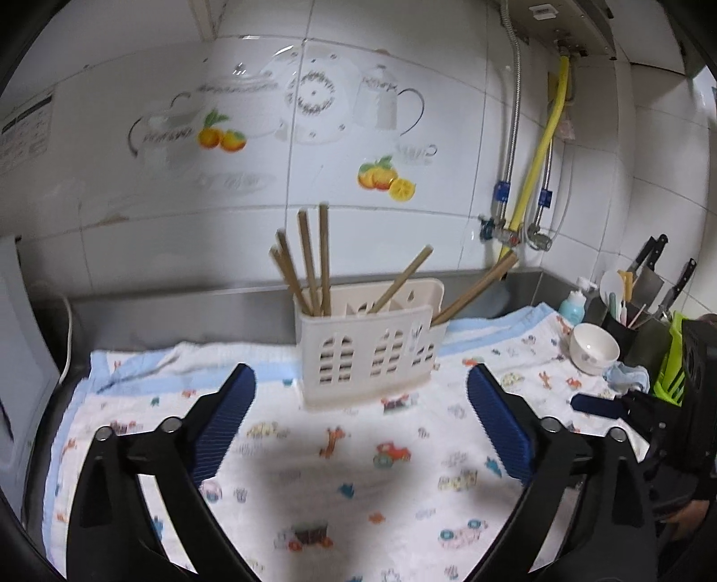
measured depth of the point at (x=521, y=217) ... 506 mm
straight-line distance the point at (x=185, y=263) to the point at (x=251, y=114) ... 220 mm
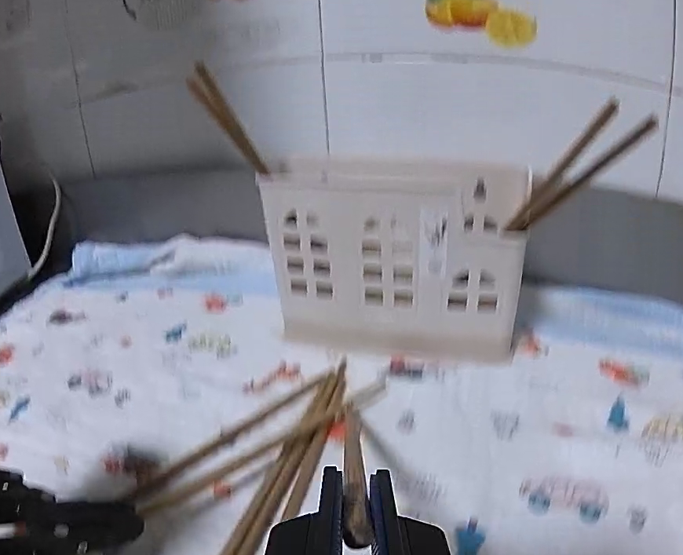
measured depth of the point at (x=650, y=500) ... 228 mm
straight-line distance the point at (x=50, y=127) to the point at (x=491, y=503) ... 676 mm
